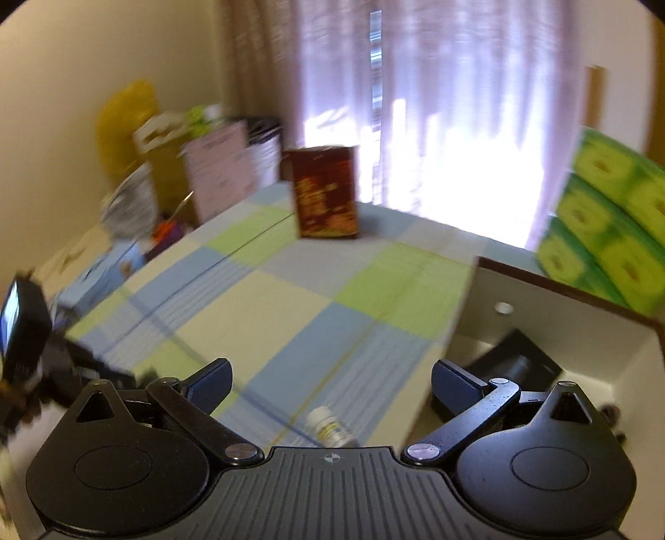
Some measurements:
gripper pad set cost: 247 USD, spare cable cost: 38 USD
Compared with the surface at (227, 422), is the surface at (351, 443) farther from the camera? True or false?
false
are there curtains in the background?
Yes, there are curtains at the back.
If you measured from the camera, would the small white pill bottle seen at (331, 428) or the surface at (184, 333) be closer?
the small white pill bottle seen at (331, 428)
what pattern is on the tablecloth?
checked, with stripes
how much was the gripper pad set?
247 USD
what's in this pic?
A black gripper reaches over a table with a checked cloth, with a small white bottle, a dark red package, an open box and green boxes around it, and bright curtains behind.
